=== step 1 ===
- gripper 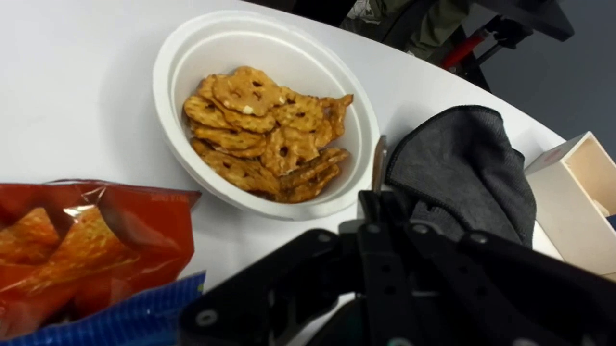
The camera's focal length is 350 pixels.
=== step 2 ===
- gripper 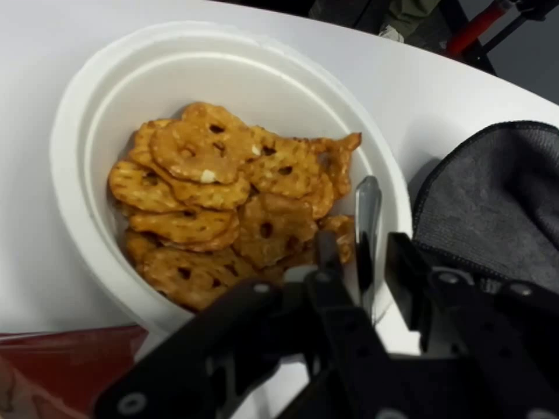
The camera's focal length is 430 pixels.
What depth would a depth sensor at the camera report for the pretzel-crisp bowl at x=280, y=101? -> About 226mm
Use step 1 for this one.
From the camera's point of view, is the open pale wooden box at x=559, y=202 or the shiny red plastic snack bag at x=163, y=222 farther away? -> The open pale wooden box
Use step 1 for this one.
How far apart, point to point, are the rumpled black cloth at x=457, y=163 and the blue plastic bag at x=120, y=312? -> About 317mm
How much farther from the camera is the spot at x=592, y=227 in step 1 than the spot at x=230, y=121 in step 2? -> 161mm
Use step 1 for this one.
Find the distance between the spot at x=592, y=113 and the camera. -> About 1480mm
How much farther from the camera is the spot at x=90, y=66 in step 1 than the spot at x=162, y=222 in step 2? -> 60mm
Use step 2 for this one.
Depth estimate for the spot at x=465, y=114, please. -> About 380mm
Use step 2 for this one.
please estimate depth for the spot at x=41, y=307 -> About 172mm
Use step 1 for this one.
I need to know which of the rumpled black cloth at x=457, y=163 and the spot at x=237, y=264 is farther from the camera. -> The rumpled black cloth at x=457, y=163
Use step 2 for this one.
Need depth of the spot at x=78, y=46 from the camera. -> About 231mm
